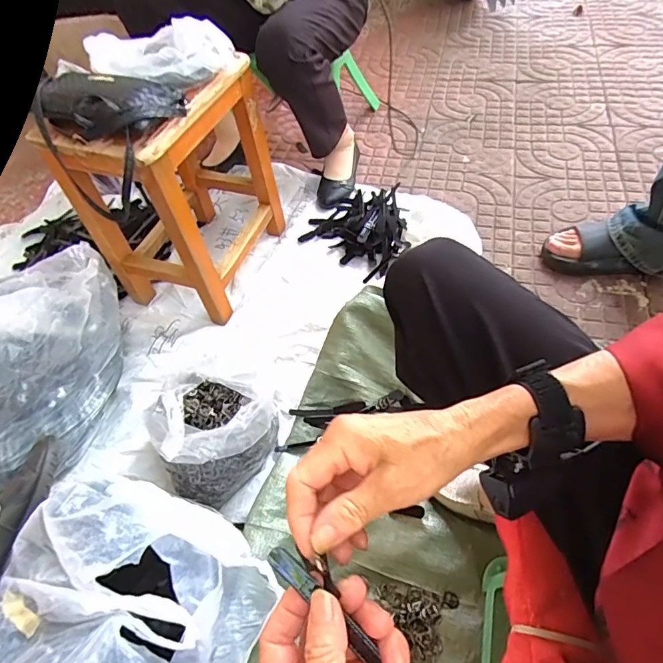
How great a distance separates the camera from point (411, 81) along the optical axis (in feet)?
4.69

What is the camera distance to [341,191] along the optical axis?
3.640 feet

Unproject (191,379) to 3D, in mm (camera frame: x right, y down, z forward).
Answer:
(-231, 80, 748)

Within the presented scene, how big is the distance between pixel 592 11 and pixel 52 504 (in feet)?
6.61

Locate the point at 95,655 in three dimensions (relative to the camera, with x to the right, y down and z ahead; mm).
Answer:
(-241, 330, 462)

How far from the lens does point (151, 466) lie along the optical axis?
73.0cm

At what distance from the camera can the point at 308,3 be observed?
32.53 inches

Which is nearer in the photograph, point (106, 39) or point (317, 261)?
point (106, 39)

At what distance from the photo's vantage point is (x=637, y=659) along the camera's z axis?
265mm

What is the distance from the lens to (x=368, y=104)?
1327 mm

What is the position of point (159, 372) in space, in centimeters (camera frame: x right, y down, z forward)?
(-31.0, 7.4, 81.7)

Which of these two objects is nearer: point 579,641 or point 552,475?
point 552,475

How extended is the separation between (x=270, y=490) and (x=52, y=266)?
61.8 centimetres

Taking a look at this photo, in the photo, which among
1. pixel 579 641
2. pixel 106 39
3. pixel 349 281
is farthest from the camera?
pixel 349 281

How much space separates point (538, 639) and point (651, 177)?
105.1cm

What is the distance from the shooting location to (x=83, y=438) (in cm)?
76.7

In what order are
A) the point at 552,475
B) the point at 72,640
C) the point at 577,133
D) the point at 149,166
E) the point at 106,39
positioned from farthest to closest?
the point at 577,133, the point at 106,39, the point at 149,166, the point at 72,640, the point at 552,475

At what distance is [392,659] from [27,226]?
4.122 ft

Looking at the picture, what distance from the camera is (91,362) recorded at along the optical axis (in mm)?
764

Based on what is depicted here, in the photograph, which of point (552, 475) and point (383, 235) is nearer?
point (552, 475)

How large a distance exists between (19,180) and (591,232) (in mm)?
1467

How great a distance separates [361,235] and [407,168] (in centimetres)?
32.9

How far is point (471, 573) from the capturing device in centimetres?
61.8
